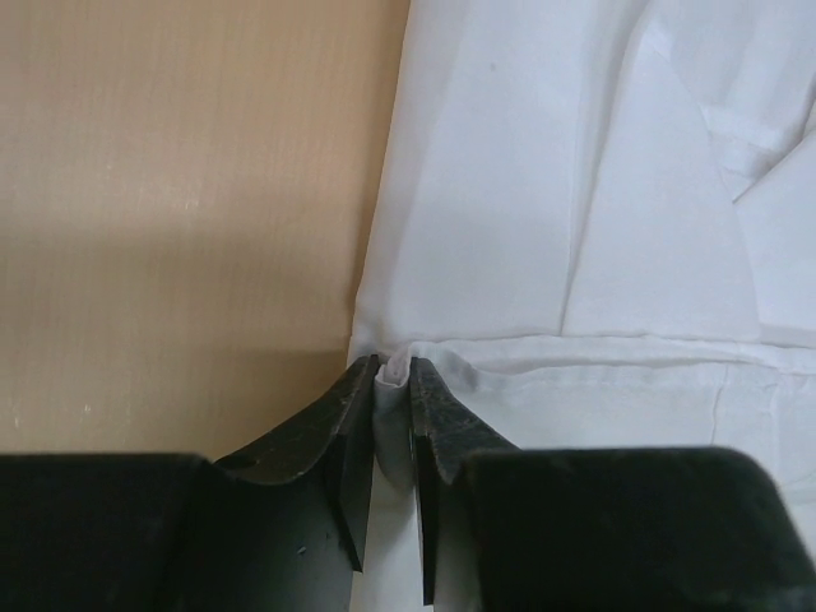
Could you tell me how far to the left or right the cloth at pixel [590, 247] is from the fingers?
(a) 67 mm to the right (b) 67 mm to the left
a

